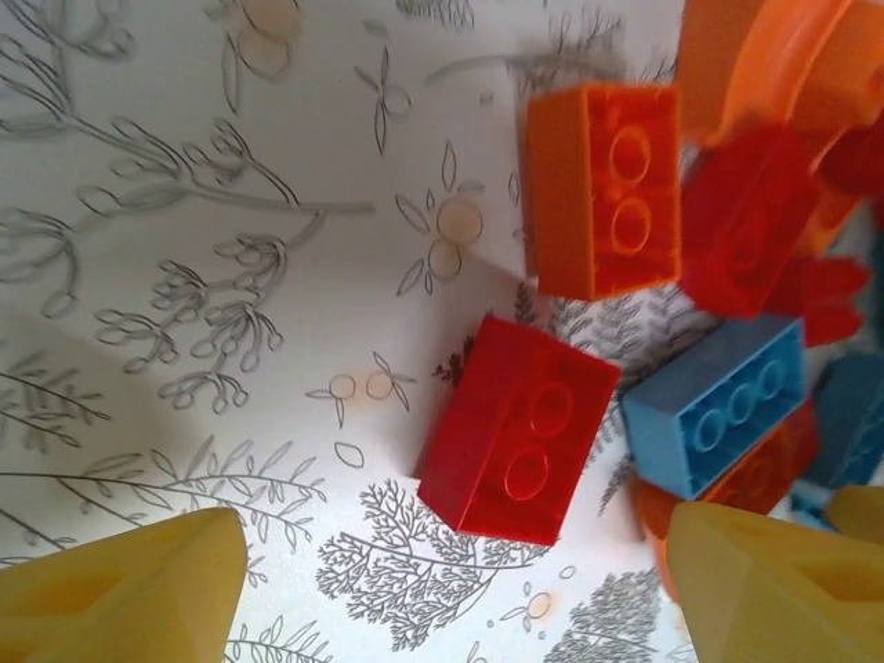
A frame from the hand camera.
Question: A horizontal line sweeps up the photo from the bottom edge. Which of the blue brick near x=718, y=401 or the orange brick near x=604, y=187 does it touch first?
Answer: the blue brick

Question: If the screen darkens row by row starting at the bottom, which of the orange brick near x=604, y=187 or the red brick near x=518, y=426 goes dark first?
Answer: the red brick

Question: If you traced a finger across the picture starting from its left side, would it hit the blue brick near x=718, y=401 after the red brick near x=518, y=426?
Answer: yes

Question: Turn this picture upside down. Is the blue brick near x=718, y=401 then on the right or left of the red brick near x=518, y=426?
Answer: left

